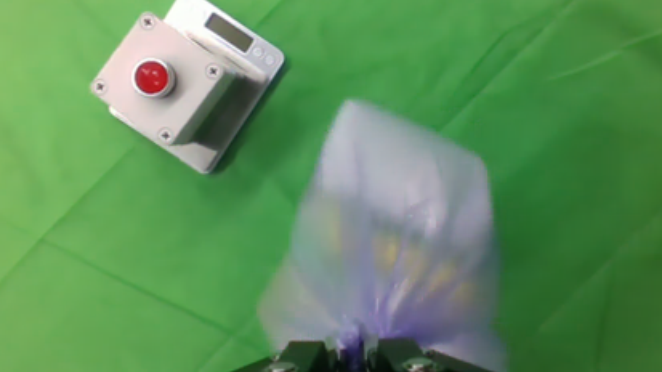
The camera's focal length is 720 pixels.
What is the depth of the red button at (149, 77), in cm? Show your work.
Real span ≈ 2.9 cm
Edge pixels: (133, 77), (173, 77)
Span in the image = 173 − 133 = 40 px
Distance = focal length × real span ÷ span in the image = 720 × 2.9 ÷ 40 = 52.2 cm
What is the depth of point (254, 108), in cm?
63.3
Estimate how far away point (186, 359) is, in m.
0.645
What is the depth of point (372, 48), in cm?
62.8
